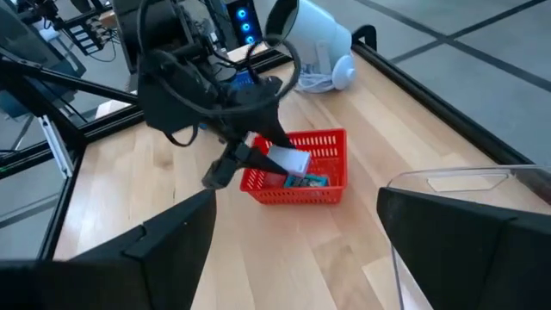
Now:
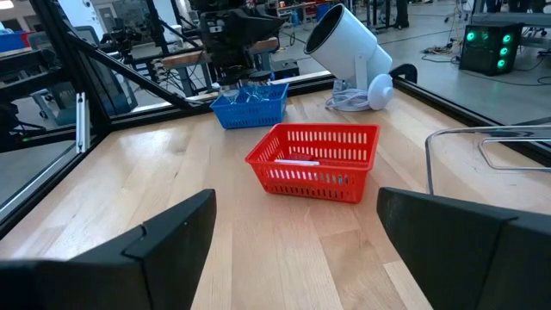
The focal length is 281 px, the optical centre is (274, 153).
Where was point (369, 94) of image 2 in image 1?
[334, 78]
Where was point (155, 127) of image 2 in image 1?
[131, 135]
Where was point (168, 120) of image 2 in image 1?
[139, 122]
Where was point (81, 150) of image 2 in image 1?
[67, 174]
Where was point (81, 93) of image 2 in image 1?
[42, 116]
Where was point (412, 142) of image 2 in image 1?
[376, 130]
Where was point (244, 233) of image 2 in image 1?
[251, 253]
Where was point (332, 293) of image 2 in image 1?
[328, 297]
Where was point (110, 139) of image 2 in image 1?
[90, 154]
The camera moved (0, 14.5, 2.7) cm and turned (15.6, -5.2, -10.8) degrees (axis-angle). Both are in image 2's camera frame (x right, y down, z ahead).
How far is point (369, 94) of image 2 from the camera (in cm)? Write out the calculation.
Match in image 1: (334, 78)
Lens distortion: small
Corrected for the turn = (334, 78) rotated by (-15.6, 5.2, 10.8) degrees = (365, 170)
Disparity in y = 170 - 94 = 76 px
Pixels from centre = 170 - 153 = 17 px
Depth = (focal length * move down - pixels from centre * move ahead) / disparity = (281 * 14.5 - 17 * 2.7) / 76 = (4074.5 - 45.9) / 76 = 4028.6 / 76 = 53.0 cm
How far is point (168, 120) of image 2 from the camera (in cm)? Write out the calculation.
Match in image 1: (139, 122)
Lens distortion: small
Corrected for the turn = (139, 122) rotated by (-15.6, 5.2, 10.8) degrees = (170, 177)
Disparity in y = 177 - 120 = 57 px
Pixels from centre = 177 - 153 = 24 px
Depth = (focal length * move down - pixels from centre * move ahead) / disparity = (281 * 14.5 - 24 * 2.7) / 57 = (4074.5 - 64.8) / 57 = 4009.7 / 57 = 70.3 cm
